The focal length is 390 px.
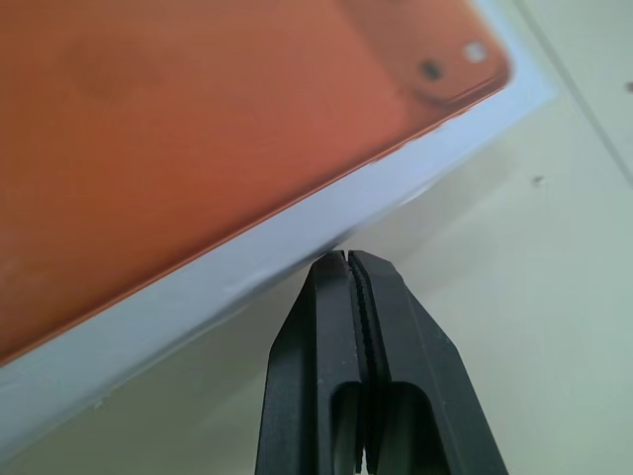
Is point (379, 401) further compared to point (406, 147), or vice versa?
point (406, 147)

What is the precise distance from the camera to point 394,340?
6.4 cm

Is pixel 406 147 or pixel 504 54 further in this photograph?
pixel 504 54

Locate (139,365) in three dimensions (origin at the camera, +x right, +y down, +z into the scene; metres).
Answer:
(-0.030, 0.022, 0.067)

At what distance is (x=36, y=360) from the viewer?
0.06m

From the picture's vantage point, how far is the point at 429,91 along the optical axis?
0.360 feet

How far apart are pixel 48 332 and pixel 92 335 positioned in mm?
15

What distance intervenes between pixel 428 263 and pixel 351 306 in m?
0.07

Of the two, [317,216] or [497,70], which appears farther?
[497,70]

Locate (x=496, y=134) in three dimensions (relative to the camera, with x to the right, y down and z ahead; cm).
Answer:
(5.5, -3.0, 11.5)

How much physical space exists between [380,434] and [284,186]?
0.06 metres

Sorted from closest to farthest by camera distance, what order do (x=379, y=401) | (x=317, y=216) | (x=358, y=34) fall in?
(x=379, y=401) < (x=317, y=216) < (x=358, y=34)

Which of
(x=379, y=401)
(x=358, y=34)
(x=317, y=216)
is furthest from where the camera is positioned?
(x=358, y=34)

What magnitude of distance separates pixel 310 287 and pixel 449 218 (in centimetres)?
9.1

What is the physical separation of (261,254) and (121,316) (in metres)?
0.03

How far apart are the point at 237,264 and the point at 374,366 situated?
3.1 centimetres

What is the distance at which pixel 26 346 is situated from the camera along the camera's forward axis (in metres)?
0.07

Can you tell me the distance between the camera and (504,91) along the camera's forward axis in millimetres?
116

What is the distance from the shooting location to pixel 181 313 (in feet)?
0.23

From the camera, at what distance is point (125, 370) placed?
6.6cm

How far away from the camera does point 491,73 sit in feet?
0.38

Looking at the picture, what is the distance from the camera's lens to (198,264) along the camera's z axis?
0.07 meters

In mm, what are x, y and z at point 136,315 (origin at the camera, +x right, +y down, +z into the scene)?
(-30, 14, 67)
